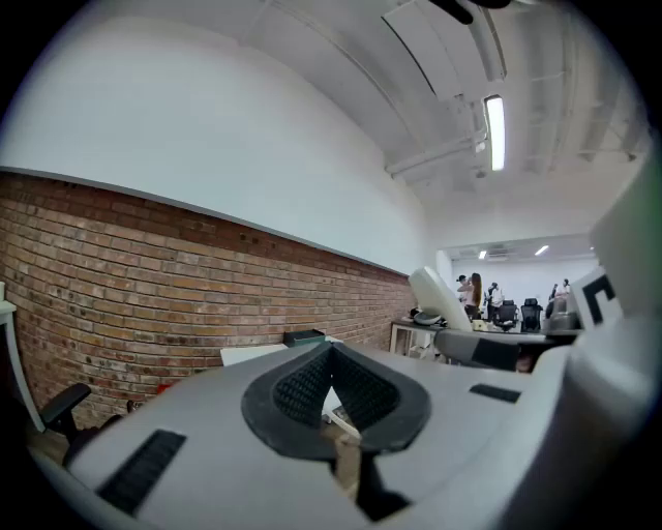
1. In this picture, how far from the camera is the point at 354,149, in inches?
Somewhere near 58.5 in.
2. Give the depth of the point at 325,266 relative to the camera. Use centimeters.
Looks like 126.0 cm.
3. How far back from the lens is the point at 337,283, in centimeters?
Around 134.9 cm.
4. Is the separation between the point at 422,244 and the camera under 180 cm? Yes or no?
No.
